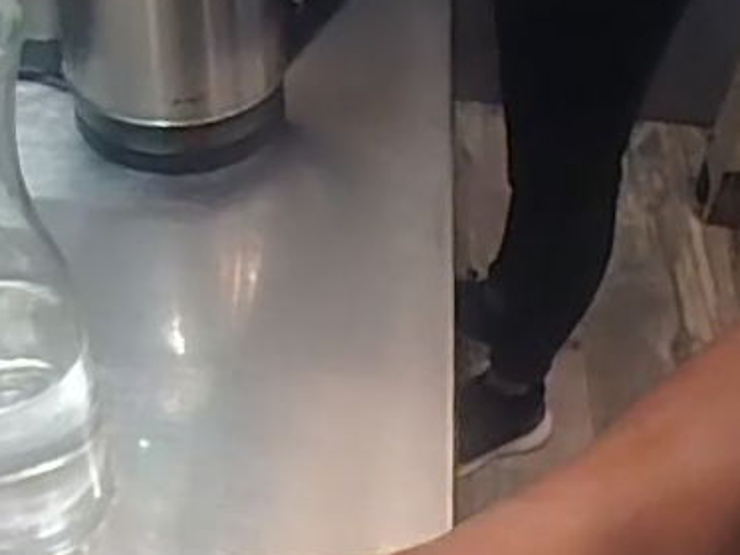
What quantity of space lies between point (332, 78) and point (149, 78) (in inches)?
6.58

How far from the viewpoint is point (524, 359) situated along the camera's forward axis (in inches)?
62.42

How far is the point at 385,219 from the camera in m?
0.78

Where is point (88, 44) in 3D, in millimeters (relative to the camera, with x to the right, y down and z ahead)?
(-176, -146, 694)

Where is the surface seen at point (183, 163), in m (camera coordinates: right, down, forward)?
(-0.125, -0.076, 0.746)

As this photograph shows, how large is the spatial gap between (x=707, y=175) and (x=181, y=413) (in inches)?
55.68

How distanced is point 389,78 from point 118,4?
0.24 m

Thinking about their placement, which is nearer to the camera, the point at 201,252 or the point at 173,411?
the point at 173,411

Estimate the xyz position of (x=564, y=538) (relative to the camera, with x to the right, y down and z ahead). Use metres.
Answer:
(0.050, 0.068, 0.301)

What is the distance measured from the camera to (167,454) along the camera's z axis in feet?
1.96

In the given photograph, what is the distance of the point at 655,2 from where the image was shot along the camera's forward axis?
1.12m

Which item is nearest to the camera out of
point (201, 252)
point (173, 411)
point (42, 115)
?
point (173, 411)

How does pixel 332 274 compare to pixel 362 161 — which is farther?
pixel 362 161

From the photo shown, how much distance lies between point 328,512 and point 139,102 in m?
0.29

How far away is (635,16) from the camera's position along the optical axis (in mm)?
1132

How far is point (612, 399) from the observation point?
5.249ft

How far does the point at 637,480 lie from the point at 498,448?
121.0 cm

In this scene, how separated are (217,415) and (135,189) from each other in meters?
0.19

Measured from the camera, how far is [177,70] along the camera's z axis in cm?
70.5

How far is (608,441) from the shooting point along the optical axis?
0.34 meters

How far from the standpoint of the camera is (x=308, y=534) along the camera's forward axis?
0.58 m

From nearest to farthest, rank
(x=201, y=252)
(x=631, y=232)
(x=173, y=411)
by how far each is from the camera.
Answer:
(x=173, y=411)
(x=201, y=252)
(x=631, y=232)

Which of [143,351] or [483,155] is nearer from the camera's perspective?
[143,351]
